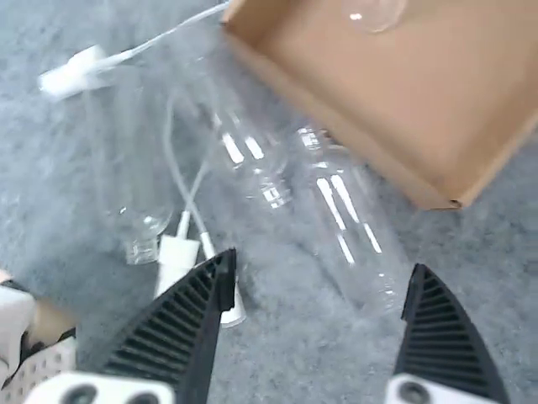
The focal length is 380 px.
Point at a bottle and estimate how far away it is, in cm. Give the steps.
Location: (123, 109)
Edges: (120, 66), (147, 262)
Size in pixels = √((147 − 120)² + (262 − 66)²) = 198 px
Physical size ≈ 12.9 cm
Depth = focal length × physical size / size in pixels = 380 × 12.9 / 198 = 24.8 cm
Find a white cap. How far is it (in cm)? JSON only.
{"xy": [178, 252], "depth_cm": 22.3}
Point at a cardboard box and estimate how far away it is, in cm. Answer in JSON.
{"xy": [430, 97], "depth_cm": 23.8}
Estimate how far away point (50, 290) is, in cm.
24.6
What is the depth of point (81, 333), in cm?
24.3
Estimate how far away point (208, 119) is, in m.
0.245
